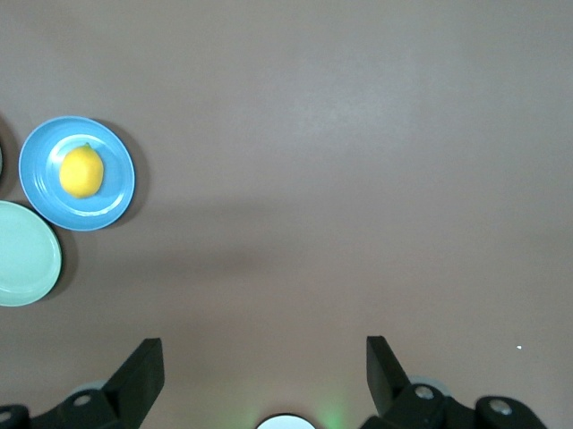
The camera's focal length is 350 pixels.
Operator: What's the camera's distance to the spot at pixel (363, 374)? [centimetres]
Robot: About 69.5 centimetres
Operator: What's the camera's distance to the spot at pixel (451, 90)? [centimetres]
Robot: About 59.2 centimetres
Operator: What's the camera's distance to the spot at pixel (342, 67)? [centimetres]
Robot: About 58.5 centimetres
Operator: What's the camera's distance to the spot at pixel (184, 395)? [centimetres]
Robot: About 70.4 centimetres
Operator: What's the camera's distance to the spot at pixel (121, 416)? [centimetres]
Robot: About 11.2 centimetres
